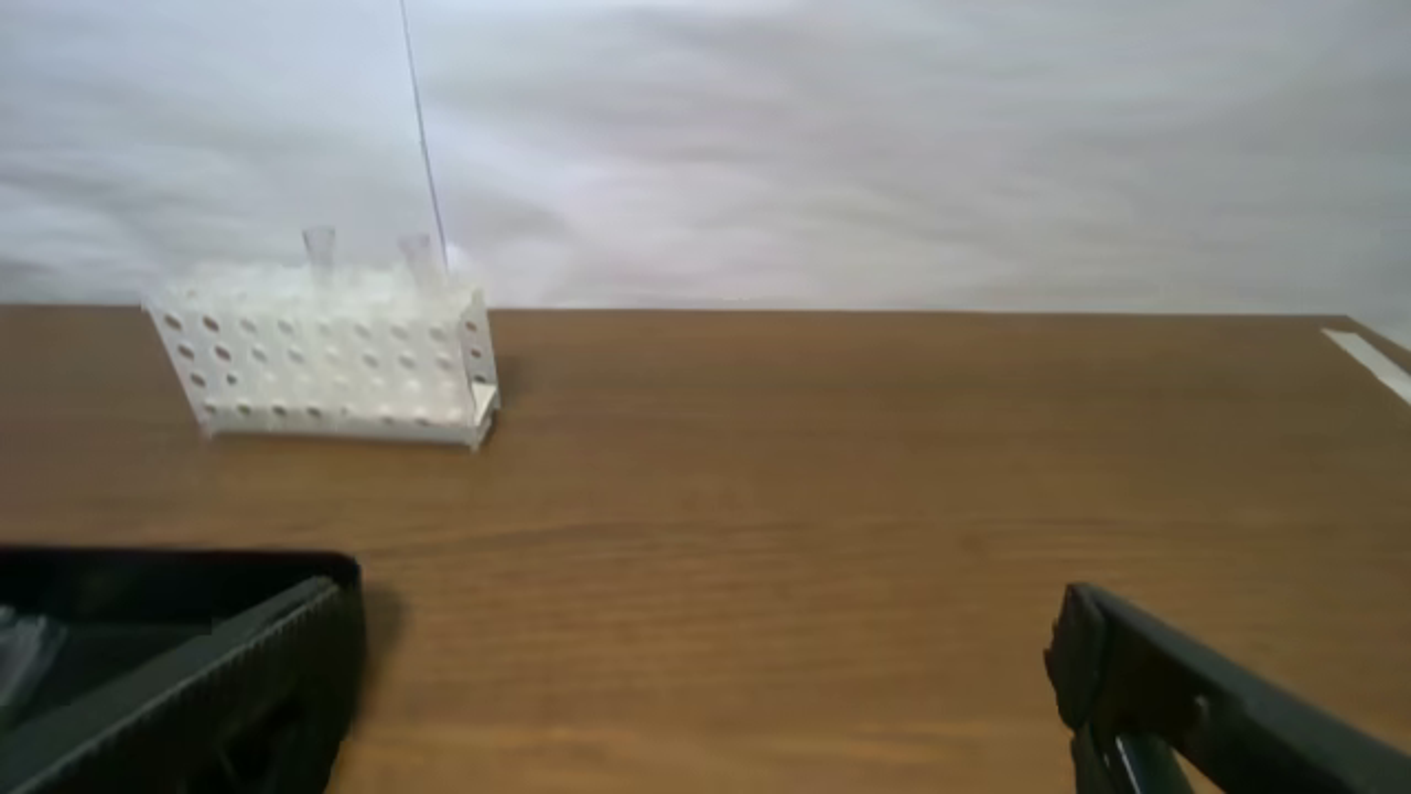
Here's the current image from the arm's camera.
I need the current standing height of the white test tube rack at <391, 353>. 92 mm
